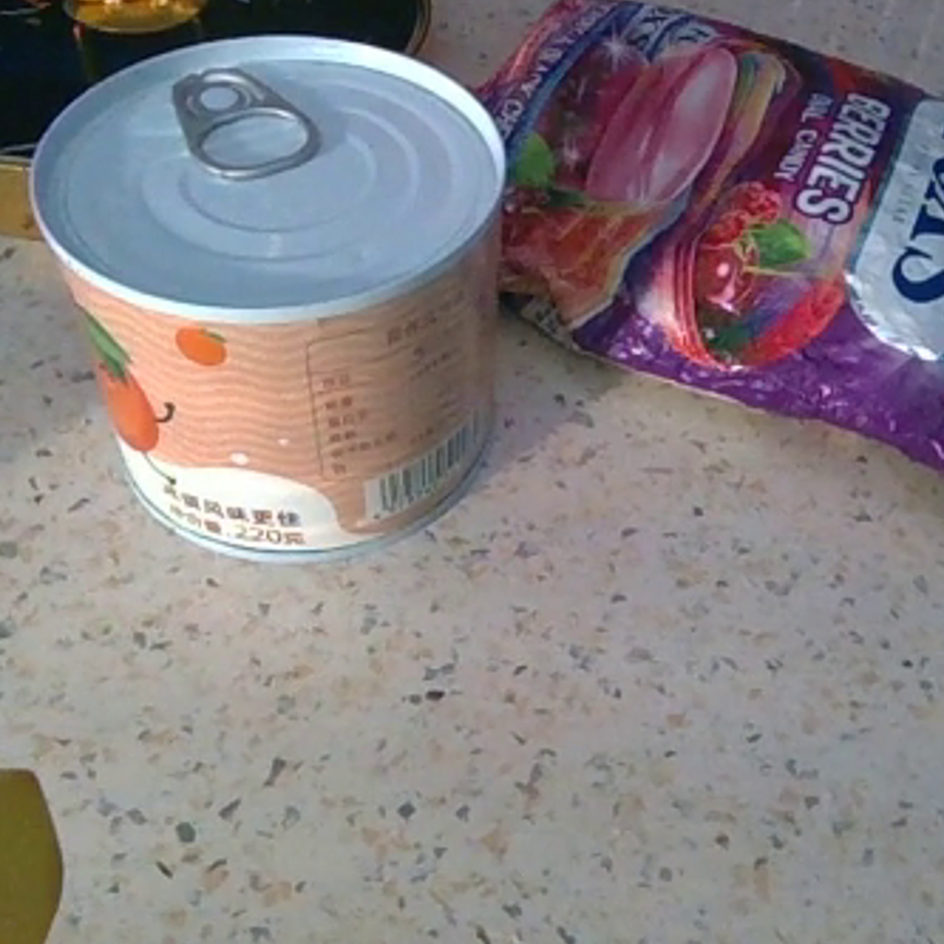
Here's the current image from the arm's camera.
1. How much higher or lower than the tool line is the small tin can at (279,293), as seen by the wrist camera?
0.016 m up.
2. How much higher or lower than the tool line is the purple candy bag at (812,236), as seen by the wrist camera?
0.005 m up.
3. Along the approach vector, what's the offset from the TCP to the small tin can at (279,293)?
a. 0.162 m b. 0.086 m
b
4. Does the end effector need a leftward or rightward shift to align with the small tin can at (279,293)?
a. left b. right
a
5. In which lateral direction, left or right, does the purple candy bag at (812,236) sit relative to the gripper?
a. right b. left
a
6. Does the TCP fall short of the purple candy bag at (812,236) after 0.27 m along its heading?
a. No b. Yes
a
